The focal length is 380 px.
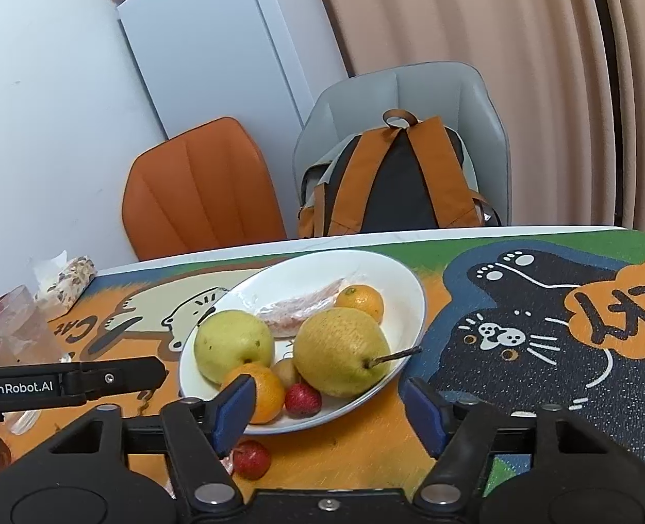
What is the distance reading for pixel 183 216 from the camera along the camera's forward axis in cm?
111.4

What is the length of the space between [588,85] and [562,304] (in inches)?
49.09

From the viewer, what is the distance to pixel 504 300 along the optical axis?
0.299 metres

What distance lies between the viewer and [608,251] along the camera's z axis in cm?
30.0

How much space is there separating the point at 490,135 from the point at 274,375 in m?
0.578

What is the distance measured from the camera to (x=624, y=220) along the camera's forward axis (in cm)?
120.8

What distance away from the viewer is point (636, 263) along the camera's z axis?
0.894 feet

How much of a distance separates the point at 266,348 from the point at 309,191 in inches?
22.69

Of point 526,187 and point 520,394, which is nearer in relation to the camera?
point 520,394

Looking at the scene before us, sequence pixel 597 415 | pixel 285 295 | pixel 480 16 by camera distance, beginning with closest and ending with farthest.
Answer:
pixel 597 415 → pixel 285 295 → pixel 480 16

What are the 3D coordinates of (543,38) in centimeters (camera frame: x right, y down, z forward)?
(75.5, -79.4, 100.3)

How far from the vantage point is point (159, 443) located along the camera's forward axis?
82 millimetres

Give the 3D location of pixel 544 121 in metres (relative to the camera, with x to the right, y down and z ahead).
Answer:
(0.810, -0.533, 1.176)

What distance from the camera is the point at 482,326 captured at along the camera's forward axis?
0.931ft

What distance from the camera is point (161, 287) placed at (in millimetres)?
540

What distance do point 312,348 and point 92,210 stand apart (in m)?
1.002

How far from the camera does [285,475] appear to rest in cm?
22.4

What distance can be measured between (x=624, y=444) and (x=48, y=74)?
4.367ft

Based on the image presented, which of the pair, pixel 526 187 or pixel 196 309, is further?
pixel 526 187

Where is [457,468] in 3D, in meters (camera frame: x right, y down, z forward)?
(0.026, 0.039, 0.062)

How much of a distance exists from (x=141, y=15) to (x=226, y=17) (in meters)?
0.325

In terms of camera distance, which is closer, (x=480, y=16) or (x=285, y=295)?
(x=285, y=295)

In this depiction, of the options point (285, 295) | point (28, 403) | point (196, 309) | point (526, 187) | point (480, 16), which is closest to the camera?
point (28, 403)
